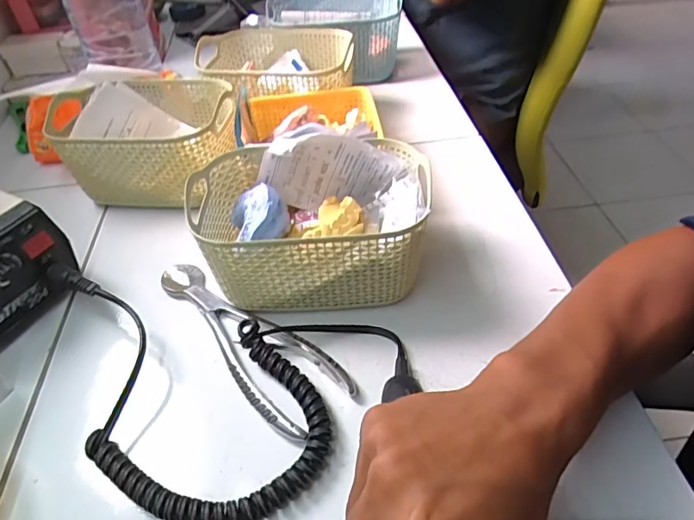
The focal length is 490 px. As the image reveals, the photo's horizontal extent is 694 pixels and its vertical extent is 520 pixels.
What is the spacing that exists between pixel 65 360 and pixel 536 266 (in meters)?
0.371

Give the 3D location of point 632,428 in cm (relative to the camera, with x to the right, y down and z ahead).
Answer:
(16.8, 9.9, 29.0)

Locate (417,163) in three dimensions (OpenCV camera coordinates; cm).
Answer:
(5.3, -7.3, 37.1)

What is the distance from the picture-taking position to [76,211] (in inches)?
19.37

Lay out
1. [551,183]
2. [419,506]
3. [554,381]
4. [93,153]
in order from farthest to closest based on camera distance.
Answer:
[551,183] > [93,153] > [554,381] > [419,506]

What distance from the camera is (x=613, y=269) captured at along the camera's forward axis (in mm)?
324

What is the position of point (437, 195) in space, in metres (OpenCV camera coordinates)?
(0.086, -0.060, 0.466)

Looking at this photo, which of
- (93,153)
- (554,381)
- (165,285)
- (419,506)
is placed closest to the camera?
(419,506)

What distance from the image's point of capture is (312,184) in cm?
41.1

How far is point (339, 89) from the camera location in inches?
20.10

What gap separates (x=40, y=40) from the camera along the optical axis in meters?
0.648

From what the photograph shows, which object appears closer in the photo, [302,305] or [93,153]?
[302,305]

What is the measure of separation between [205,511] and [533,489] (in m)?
0.172

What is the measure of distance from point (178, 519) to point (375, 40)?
21.98 inches

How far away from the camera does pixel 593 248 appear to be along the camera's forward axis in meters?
1.580

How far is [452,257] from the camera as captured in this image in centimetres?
40.5

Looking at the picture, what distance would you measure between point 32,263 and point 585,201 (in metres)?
1.607

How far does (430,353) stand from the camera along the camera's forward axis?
1.119 ft

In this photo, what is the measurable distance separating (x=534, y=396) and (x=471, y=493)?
2.63 inches

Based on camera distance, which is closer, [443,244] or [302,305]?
[302,305]

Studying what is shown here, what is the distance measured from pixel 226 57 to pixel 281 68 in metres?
0.066

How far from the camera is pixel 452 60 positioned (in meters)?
1.037

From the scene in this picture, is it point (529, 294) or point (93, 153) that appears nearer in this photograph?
point (529, 294)
